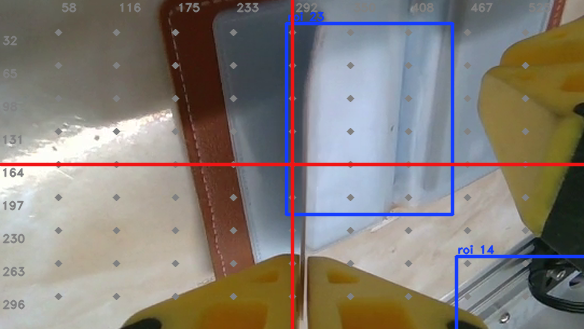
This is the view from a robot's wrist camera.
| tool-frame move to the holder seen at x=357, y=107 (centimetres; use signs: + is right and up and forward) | 2, 1, 6 |
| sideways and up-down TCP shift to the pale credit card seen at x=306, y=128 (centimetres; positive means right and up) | 0, 1 |
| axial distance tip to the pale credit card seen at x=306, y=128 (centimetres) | 5 |
